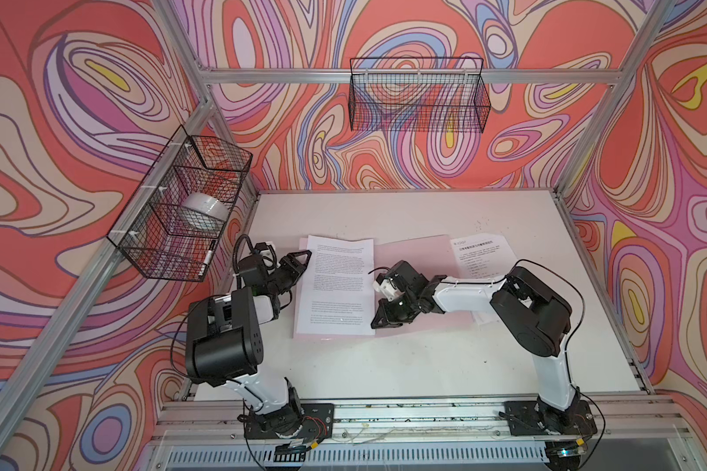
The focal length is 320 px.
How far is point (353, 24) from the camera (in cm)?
85.2
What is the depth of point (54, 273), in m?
0.54
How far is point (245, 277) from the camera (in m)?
0.73
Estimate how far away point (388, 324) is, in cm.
80.4
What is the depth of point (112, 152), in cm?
64.3
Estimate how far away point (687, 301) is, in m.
0.73
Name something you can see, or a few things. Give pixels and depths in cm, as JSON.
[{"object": "aluminium mounting rail", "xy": [652, 419], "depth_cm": 76.7}, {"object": "white tape roll", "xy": [199, 208], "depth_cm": 72.0}]
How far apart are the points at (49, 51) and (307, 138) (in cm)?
63.7
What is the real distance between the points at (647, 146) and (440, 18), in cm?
64.3
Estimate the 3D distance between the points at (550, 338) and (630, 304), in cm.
59.0
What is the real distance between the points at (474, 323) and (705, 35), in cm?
85.3
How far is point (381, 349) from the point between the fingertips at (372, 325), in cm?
6.7
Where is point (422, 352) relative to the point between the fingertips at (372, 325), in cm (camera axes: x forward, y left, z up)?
-3.5, -13.6, -5.9
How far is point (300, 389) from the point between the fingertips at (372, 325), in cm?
24.9
